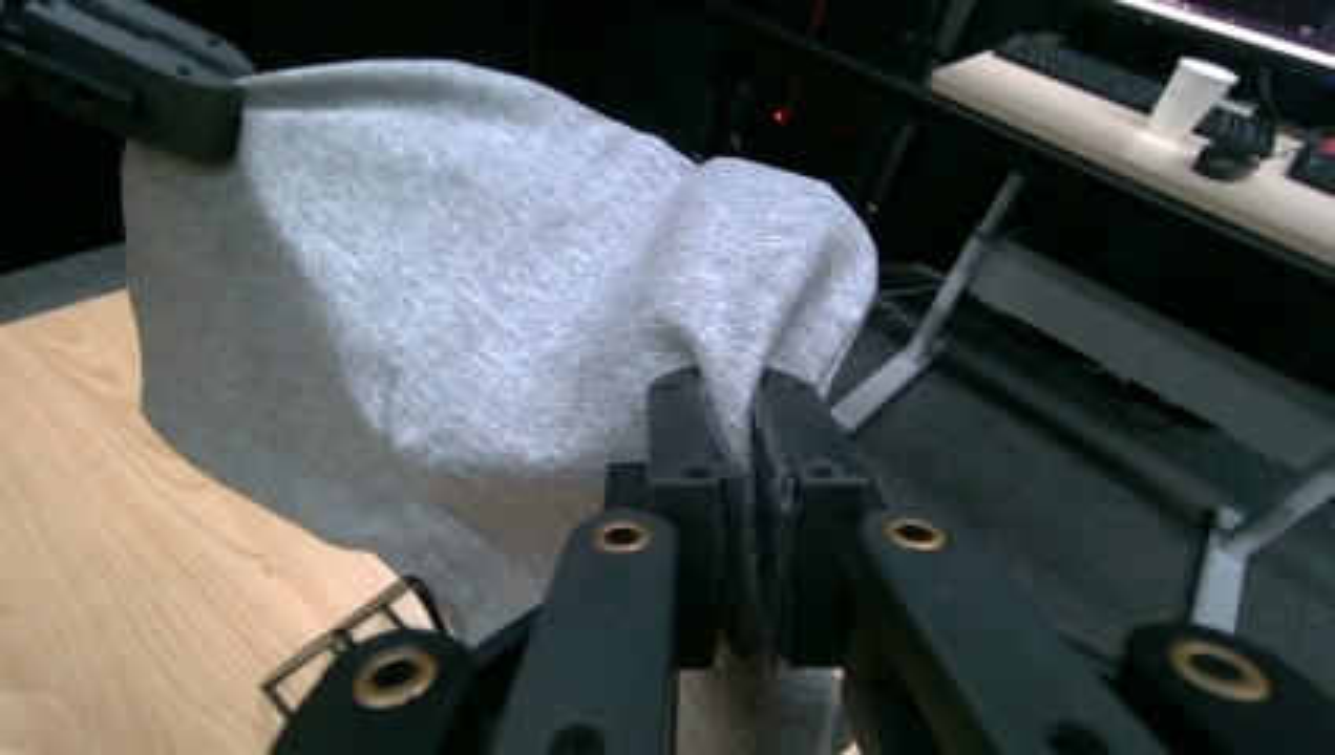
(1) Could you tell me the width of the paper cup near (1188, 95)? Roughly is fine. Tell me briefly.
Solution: Roughly 7 cm.
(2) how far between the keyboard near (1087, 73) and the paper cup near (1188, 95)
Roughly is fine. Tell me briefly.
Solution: Close to 20 cm.
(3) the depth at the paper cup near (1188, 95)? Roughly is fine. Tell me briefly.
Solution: Around 94 cm.
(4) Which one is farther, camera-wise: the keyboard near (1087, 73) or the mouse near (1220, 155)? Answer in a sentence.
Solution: The keyboard is more distant.
